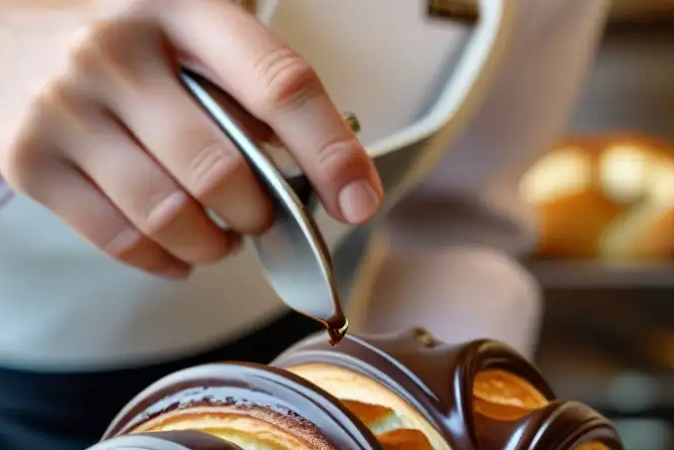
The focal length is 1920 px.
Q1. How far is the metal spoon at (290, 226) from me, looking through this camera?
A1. 44.8 centimeters

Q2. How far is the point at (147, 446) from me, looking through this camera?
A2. 45.5 centimeters

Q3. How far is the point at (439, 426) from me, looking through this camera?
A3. 47.5 centimeters

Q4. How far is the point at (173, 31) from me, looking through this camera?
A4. 44.1 centimeters

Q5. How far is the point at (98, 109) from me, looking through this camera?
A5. 44.8 centimeters

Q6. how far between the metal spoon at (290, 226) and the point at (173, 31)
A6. 5.2 centimeters

